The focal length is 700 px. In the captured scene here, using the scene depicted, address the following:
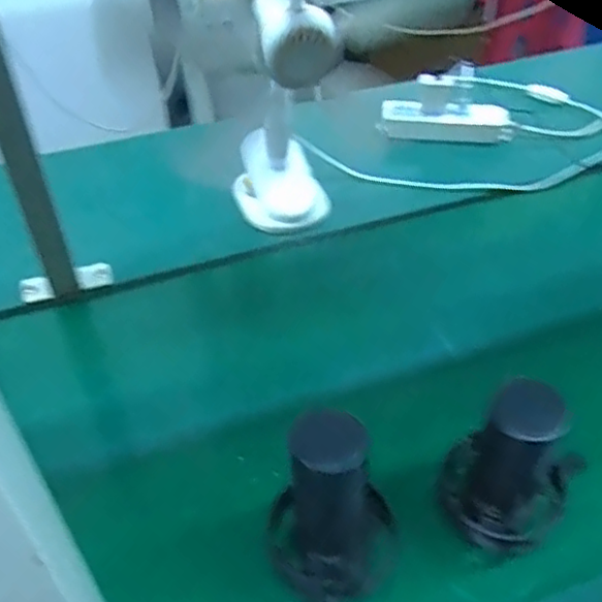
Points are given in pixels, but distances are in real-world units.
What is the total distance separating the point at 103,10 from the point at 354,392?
1.408 meters

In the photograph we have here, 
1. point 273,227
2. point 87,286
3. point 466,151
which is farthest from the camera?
point 466,151

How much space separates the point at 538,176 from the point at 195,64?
3.292ft

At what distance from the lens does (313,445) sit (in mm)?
481

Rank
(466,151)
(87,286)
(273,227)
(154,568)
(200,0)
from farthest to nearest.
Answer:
(200,0) → (466,151) → (273,227) → (87,286) → (154,568)

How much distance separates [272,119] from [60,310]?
0.343 metres

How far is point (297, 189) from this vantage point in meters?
0.896

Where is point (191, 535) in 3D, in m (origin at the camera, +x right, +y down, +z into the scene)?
(-0.096, 0.205, 0.613)

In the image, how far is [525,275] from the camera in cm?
88.0

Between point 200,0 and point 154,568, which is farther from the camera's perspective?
point 200,0

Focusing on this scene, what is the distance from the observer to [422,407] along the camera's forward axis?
0.700 m

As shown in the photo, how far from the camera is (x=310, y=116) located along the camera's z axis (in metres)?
0.964

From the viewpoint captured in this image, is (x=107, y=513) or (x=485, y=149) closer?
(x=107, y=513)

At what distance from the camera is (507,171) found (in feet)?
3.239

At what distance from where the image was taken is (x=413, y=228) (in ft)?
3.020

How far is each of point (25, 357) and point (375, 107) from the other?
629mm

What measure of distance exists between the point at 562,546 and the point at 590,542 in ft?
0.082

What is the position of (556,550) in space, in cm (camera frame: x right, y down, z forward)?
(21.4, 20.9, 58.8)

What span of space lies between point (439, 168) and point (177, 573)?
2.102 ft

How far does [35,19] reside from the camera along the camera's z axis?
5.242ft

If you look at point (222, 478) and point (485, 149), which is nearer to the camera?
point (222, 478)

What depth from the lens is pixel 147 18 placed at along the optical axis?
1.693 m

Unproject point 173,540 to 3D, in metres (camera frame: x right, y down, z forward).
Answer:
(-0.111, 0.209, 0.610)
